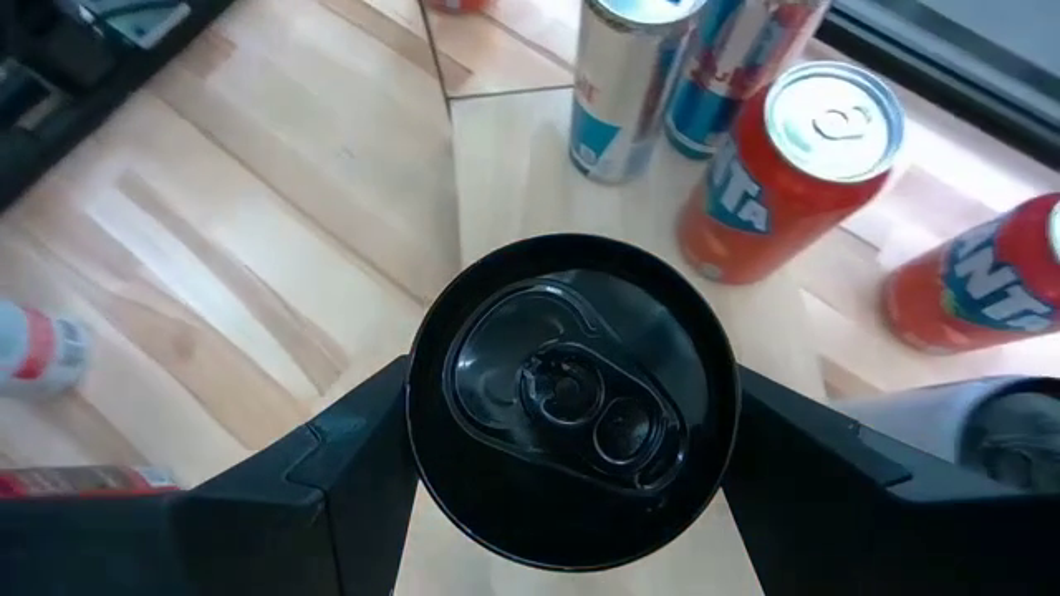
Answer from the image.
> Someone behind the camera is looking at the black can at [575, 391]. Which way should they turn their head to see the orange can at [800, 166], left or right?
right
> If the black can at [575, 391] and the blue can at [752, 30] exchange spots in this image, where does the blue can at [752, 30] sit relative to the black can at [575, 391], right or left?
left
> Which of the orange can at [800, 166] or the black can at [575, 391] would a ball rolled straight from the camera at constant speed take longer to hit, if aimed at each in turn?
the orange can
> If a torch held at the camera lights two identical objects, which ends up lit more weakly, the blue can at [752, 30] or the black can at [575, 391]?
the blue can
